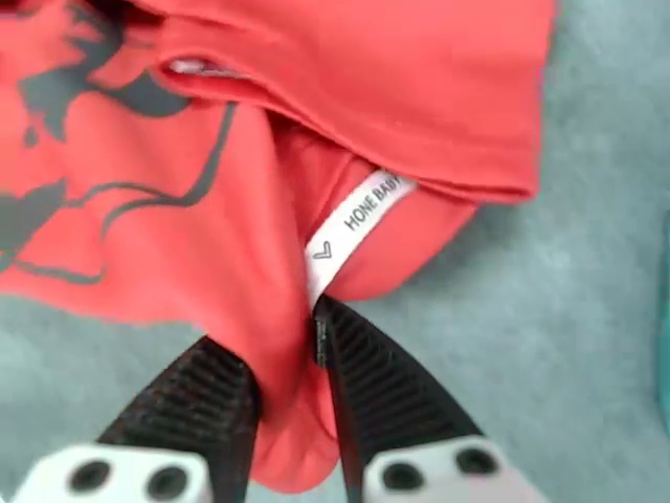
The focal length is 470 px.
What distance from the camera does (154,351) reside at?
0.241 meters

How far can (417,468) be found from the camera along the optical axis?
0.075 m

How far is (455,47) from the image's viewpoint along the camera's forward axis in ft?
0.525

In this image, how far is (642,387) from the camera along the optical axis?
0.767 feet

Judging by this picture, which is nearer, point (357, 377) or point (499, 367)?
point (357, 377)

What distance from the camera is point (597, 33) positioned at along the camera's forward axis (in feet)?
0.587

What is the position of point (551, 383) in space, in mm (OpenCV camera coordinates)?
(109, 67, 235)

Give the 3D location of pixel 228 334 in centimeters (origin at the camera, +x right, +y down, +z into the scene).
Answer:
(-2.4, 2.1, 11.2)

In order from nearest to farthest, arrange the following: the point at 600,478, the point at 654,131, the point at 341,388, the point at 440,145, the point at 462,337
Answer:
the point at 341,388
the point at 440,145
the point at 654,131
the point at 462,337
the point at 600,478

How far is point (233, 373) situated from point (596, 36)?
0.178 meters

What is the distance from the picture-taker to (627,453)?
250mm

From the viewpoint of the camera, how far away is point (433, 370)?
23.6 cm

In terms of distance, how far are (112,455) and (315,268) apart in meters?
0.074

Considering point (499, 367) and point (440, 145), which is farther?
point (499, 367)

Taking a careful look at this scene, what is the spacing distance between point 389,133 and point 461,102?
0.028m

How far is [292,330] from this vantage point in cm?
12.2

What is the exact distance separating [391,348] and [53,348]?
20.7 centimetres

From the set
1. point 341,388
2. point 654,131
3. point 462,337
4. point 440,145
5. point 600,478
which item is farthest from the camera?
point 600,478

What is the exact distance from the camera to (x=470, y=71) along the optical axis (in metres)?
0.161

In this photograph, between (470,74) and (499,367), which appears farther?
(499,367)

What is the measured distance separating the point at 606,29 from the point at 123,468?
206mm

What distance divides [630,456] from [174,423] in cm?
26.1

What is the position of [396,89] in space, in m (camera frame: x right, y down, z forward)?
(0.023, -0.053, 0.161)
